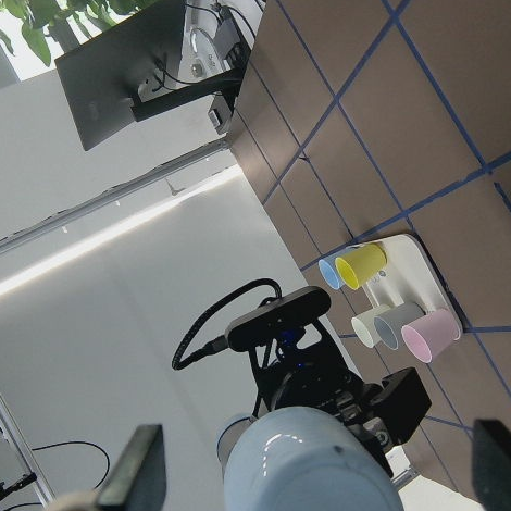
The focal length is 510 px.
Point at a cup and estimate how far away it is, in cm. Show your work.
Position in the image: (359, 264)
Endpoints: (340, 276), (384, 254)
Size in the image = sqrt((384 - 340)^2 + (276 - 254)^2) = 49 px
Actual size ≈ 10.1 cm
Distance from the camera = focal length * actual size / size in the image = 510 * 10.1 / 49 = 105.1 cm
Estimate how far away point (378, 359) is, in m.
1.35
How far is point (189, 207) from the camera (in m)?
2.78
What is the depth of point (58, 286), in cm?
257.2
